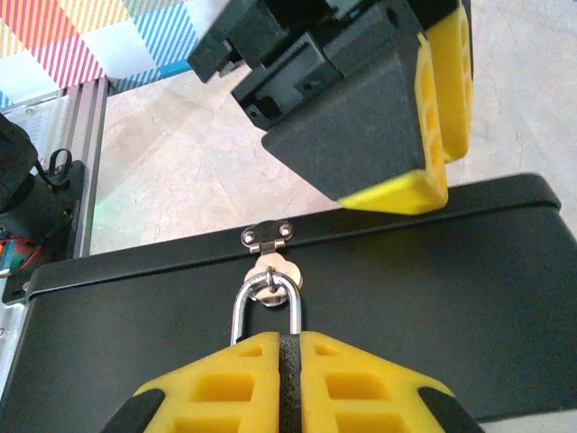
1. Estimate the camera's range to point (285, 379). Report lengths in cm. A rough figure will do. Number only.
8
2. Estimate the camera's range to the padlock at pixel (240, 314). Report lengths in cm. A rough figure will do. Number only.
13
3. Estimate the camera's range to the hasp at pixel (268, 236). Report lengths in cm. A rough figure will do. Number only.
15
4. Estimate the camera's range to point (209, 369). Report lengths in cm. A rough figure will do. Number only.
7
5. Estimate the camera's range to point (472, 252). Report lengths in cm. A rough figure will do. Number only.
13
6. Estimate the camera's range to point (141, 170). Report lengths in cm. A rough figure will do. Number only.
46
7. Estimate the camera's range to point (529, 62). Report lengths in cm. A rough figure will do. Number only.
44
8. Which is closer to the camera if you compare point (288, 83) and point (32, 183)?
point (288, 83)
